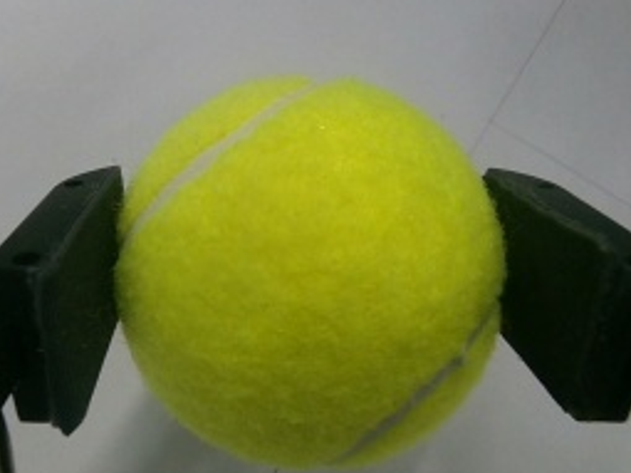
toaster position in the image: not found
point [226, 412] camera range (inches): 3.4
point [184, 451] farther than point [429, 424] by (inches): 1.4
